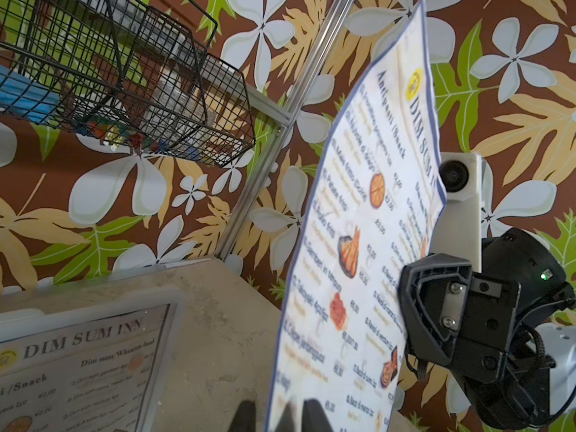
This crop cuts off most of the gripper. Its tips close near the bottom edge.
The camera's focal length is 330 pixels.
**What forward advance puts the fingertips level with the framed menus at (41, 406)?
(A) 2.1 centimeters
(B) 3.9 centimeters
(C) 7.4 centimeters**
(C)

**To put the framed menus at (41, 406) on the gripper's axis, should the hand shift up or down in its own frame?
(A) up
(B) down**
(B)

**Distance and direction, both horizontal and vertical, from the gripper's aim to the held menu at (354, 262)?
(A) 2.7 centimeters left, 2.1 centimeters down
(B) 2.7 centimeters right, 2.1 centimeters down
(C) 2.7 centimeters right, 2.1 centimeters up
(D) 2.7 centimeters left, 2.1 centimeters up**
(C)

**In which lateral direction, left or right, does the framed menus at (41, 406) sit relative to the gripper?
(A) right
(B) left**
(B)

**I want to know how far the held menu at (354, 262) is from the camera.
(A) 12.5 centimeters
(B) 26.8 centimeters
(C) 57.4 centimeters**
(A)

